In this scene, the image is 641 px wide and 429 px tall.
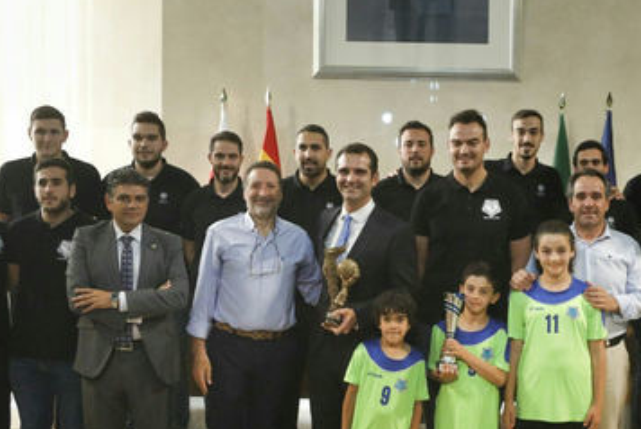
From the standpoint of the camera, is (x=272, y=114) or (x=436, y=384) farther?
(x=272, y=114)

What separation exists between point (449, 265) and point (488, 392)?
557mm

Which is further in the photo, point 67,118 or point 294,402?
point 67,118

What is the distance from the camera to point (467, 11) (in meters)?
6.66

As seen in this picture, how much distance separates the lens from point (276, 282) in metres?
3.94

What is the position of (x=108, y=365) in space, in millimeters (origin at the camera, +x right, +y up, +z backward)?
(-863, -619, -3905)

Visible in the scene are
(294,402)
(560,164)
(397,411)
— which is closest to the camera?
(397,411)

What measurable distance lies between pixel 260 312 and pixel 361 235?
53 cm

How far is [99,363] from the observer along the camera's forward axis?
12.8ft

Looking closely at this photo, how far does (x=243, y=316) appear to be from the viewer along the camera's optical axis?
3942mm

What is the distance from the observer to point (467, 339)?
369 centimetres

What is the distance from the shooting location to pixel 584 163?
447 centimetres

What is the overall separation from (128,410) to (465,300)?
150 cm

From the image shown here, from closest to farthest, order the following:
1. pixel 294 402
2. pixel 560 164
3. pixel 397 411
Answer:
pixel 397 411 < pixel 294 402 < pixel 560 164

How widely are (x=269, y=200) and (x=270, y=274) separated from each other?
31 centimetres

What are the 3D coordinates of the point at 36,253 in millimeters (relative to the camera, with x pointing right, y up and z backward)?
(-1193, -169, -4103)

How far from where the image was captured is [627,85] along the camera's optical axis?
655 centimetres

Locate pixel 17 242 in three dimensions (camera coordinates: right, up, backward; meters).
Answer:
(-1.29, -0.13, -4.16)

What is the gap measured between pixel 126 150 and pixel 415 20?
2263 mm

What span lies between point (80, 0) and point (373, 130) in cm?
231

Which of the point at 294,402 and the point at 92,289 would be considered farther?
the point at 294,402

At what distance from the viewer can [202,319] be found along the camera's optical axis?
3.96 metres

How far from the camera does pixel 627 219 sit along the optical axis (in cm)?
426
